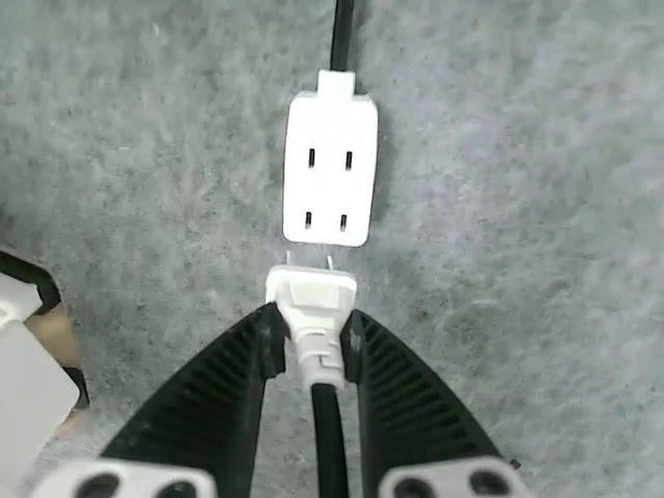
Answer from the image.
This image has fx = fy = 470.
range to the white outlet block at 331,185 ... 15.6 cm
range delta the spot at pixel 209,323 minus the white two-prong plug at 312,296 ... 6.8 cm
the white outlet block at 331,185 / the white two-prong plug at 312,296 distance ... 4.1 cm
the spot at pixel 197,136 depth estimate ... 16.8 cm
the spot at pixel 20,163 distance to camera ... 17.3 cm
